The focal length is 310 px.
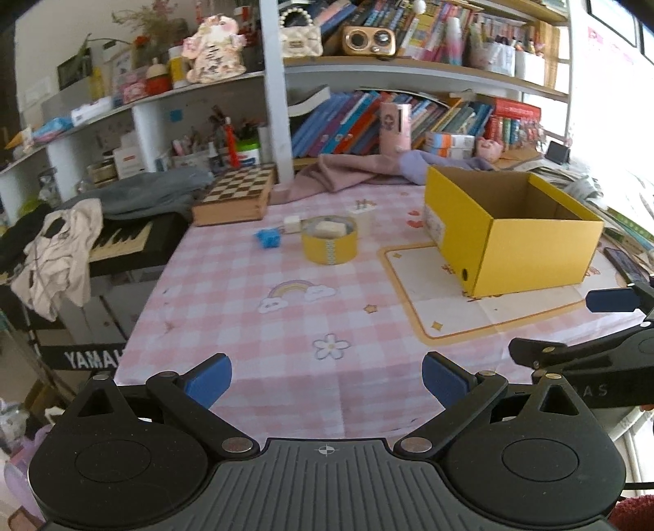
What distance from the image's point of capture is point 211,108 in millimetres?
875

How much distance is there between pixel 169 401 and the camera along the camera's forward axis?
0.074 m

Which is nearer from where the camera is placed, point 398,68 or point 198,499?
point 198,499

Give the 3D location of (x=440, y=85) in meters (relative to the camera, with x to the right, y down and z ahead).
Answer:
(0.395, -0.692, 0.856)

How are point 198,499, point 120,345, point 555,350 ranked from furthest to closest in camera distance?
point 120,345 > point 555,350 > point 198,499

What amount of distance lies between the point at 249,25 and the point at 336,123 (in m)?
0.384

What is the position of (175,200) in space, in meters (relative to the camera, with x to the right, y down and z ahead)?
(-0.350, -0.187, 0.620)

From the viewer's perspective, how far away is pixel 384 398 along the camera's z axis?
1.125 feet

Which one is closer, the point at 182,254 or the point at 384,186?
the point at 182,254

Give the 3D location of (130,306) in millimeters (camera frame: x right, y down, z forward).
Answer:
(-806, 99, 1054)

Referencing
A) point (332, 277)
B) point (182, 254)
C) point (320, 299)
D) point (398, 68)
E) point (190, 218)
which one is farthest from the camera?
point (398, 68)

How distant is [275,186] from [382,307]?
0.518 meters

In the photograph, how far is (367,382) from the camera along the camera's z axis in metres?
0.320

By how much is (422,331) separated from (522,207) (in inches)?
16.24

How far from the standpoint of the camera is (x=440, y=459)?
0.058 metres

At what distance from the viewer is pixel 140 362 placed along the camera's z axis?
32.0 centimetres

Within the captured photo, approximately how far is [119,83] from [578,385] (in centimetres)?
110.1

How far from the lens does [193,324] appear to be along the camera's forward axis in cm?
37.2

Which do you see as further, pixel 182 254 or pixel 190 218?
pixel 190 218

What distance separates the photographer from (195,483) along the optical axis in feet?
0.148

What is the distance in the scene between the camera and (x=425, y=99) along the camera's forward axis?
752 mm

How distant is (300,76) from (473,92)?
1.917 ft

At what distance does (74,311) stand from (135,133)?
0.690m
